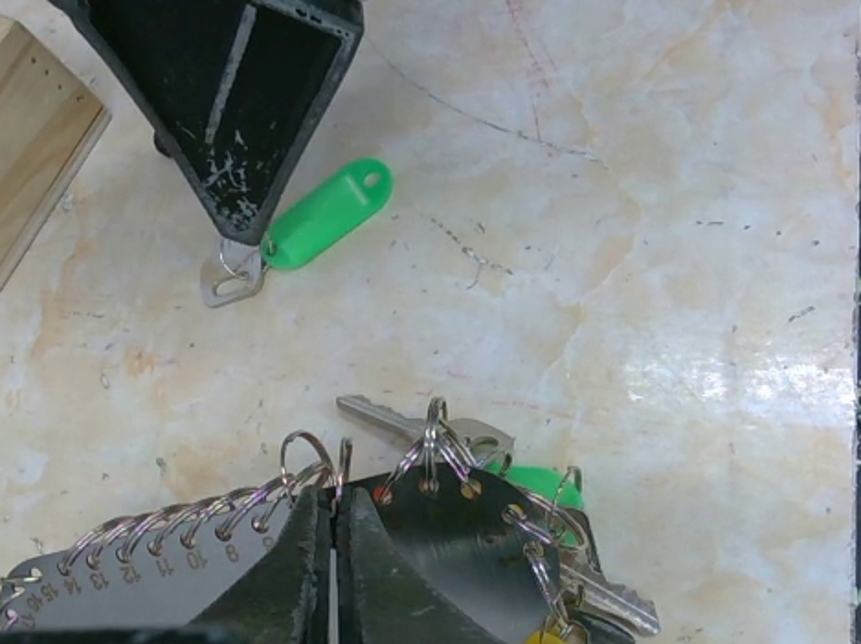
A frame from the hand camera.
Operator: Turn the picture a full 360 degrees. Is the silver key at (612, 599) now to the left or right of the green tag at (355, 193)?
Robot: Right.
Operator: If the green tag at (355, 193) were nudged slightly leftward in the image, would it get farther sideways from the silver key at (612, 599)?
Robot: Yes.
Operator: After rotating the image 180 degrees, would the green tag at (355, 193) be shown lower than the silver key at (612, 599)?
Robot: Yes.
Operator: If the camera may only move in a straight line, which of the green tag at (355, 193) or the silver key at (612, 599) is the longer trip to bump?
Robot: The green tag.
